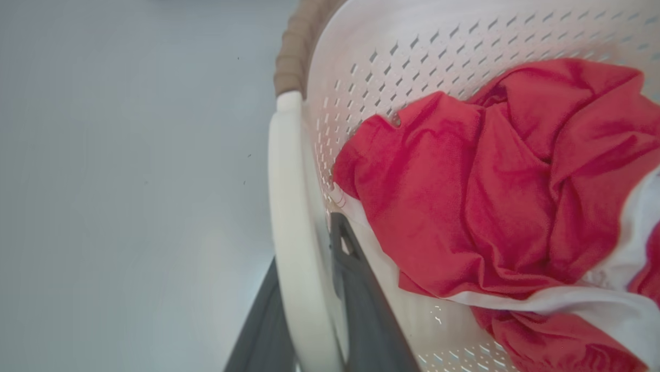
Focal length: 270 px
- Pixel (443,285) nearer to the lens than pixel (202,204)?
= yes
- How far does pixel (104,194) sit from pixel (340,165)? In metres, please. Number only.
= 0.273
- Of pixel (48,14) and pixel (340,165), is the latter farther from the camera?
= no
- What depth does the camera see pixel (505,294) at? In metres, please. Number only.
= 0.169
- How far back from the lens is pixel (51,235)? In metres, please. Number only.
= 0.268
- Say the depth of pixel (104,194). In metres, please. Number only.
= 0.281
